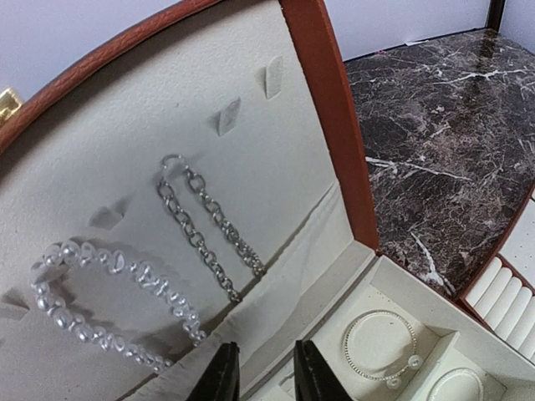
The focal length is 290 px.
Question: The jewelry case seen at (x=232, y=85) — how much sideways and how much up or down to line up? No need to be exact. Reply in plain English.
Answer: Needs 0.01 m to the left and 0.09 m up to point at the jewelry case seen at (x=232, y=85).

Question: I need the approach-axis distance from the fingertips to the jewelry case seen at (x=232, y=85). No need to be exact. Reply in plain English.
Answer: That'd be 0.04 m.

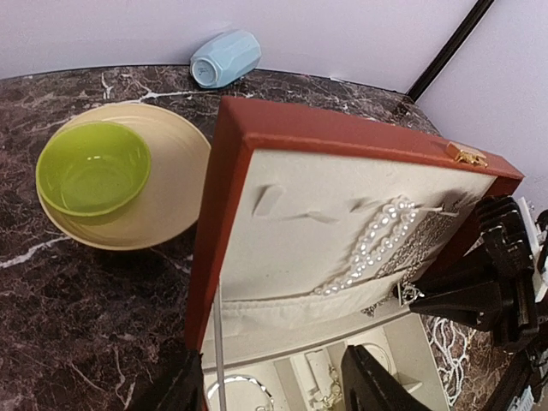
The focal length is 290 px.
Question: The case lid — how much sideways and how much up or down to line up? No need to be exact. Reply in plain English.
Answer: Needs 0.01 m to the right and 0.05 m up to point at the case lid.

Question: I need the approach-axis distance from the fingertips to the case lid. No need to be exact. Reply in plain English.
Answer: That'd be 0.04 m.

